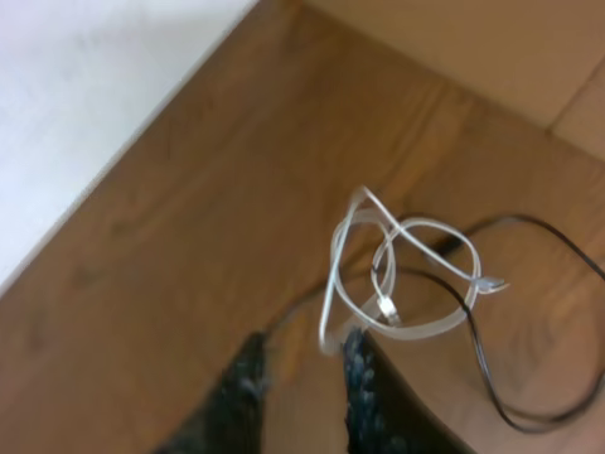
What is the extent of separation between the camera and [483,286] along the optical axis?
1.358 feet

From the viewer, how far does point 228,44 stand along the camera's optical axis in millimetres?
560

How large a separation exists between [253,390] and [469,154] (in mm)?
437

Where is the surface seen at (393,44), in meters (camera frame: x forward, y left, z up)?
(0.510, -0.114, 0.228)

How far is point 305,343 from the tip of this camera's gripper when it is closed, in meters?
0.35

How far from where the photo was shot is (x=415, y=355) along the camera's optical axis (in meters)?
0.41

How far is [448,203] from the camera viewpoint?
0.44 m

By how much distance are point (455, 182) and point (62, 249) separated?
489 millimetres

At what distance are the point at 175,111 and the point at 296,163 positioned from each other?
0.19 metres

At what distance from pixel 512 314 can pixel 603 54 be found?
10.10 inches

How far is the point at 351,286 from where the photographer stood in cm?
44.1

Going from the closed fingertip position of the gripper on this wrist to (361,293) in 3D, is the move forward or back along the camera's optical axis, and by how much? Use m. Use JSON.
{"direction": "forward", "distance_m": 0.342}

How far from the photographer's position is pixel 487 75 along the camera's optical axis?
45.6 centimetres

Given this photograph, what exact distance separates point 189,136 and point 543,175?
420 mm

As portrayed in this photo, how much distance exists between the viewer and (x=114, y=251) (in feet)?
1.66

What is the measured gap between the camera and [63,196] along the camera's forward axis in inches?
19.85

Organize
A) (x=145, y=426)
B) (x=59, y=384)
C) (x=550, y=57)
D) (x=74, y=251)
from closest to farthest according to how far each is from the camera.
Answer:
(x=550, y=57), (x=145, y=426), (x=59, y=384), (x=74, y=251)

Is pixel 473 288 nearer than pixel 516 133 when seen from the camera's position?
Yes

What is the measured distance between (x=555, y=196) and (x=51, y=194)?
0.57m

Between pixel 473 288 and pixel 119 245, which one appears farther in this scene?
pixel 119 245

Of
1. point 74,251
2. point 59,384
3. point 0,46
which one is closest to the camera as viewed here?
point 0,46

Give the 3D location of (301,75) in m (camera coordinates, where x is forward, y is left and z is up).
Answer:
(0.524, 0.001, 0.195)

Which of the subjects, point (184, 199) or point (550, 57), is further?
point (184, 199)

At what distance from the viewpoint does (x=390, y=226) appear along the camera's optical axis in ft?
1.48

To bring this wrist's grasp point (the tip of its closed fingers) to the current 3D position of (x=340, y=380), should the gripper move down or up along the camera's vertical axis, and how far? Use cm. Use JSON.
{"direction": "down", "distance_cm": 12.2}

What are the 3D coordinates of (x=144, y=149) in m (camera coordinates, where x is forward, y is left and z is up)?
(0.539, 0.210, 0.103)

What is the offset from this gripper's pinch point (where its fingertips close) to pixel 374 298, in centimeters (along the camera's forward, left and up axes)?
(33.8, -7.7, -4.1)
